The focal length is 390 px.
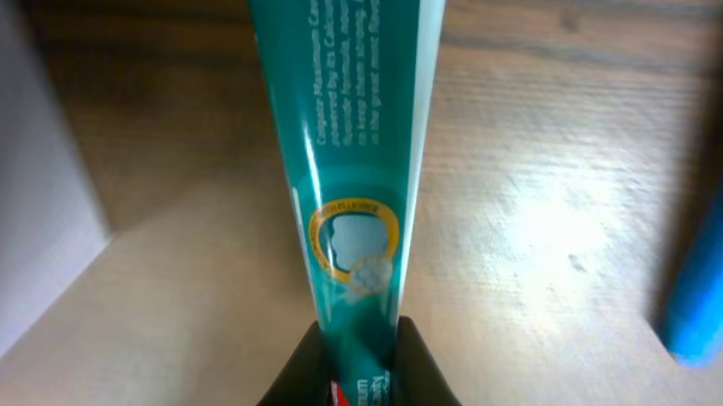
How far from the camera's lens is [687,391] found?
0.446ft

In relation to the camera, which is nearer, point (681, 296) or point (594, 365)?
point (681, 296)

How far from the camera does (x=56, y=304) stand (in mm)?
135

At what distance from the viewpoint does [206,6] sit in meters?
0.08

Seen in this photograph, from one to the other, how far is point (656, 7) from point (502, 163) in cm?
4.0

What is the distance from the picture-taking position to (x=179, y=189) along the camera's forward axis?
0.10m

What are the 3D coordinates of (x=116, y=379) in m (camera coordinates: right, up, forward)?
(-0.103, -0.074, 0.160)

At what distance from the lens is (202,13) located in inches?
3.08

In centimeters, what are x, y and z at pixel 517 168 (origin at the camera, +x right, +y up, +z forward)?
(3.7, 0.8, 9.3)

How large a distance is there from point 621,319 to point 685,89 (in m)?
0.07

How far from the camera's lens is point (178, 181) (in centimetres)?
10.2

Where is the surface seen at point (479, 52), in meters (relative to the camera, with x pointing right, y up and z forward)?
(0.024, 0.031, 0.079)

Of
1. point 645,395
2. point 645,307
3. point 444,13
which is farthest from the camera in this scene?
point 645,395

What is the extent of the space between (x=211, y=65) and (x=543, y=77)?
7.1cm

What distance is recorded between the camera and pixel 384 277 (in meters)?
0.07

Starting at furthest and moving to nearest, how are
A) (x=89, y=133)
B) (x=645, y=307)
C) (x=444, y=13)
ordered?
1. (x=645, y=307)
2. (x=89, y=133)
3. (x=444, y=13)

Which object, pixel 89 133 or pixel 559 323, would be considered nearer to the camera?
pixel 89 133

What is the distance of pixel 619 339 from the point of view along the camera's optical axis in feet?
0.41

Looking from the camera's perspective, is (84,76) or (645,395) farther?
(645,395)

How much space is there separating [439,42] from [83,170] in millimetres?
97

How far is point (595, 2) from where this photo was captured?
2.87 inches

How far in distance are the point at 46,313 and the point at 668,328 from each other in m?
0.21

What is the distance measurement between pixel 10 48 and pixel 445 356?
0.482 feet
